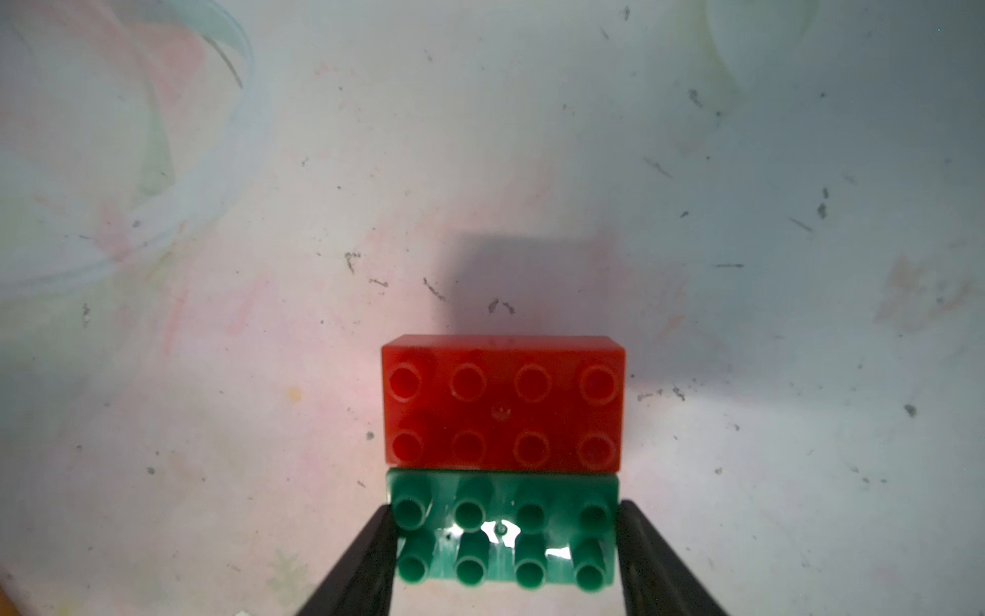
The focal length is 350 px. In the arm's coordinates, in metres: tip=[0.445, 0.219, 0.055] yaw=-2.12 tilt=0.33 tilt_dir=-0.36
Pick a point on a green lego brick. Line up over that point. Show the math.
Green lego brick: pixel (525, 529)
Spot straight below the gripper: (499, 517)
Offset right in the image ~ 0.006 m
Offset up in the image ~ 0.004 m
Image right, in the arm's axes = (cos(yaw), sin(yaw)) = (cos(-2.12), sin(-2.12)) = (-0.522, -0.853)
Image up, in the arm's axes = (-sin(yaw), cos(yaw)) = (0.853, -0.522)
Move = offset right * image right + offset up * image up = 0.006 * (-0.522, -0.853) + 0.004 * (0.853, -0.522) = (0.000, -0.007) m
Goal = tip + move = (0.445, 0.219) + (0.000, -0.007) = (0.445, 0.212) m
Distance to move = sqrt(0.000**2 + (-0.007)**2) = 0.007 m
Lined up before moving (within 0.02 m)? 0.007 < 0.02, so yes
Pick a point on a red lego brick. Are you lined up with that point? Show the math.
Red lego brick: pixel (490, 403)
Spot straight below the gripper: (499, 517)
Offset right in the image ~ -0.002 m
Offset up in the image ~ 0.033 m
Image right, in the arm's axes = (cos(yaw), sin(yaw)) = (cos(-2.12), sin(-2.12)) = (-0.522, -0.853)
Image up, in the arm's axes = (-sin(yaw), cos(yaw)) = (0.853, -0.522)
Move = offset right * image right + offset up * image up = -0.002 * (-0.522, -0.853) + 0.033 * (0.853, -0.522) = (0.029, -0.016) m
Goal = tip + move = (0.445, 0.219) + (0.029, -0.016) = (0.474, 0.203) m
Distance to move = sqrt(0.029**2 + (-0.016)**2) = 0.033 m
Lined up (within 0.02 m)? 0.033 >= 0.02, so no
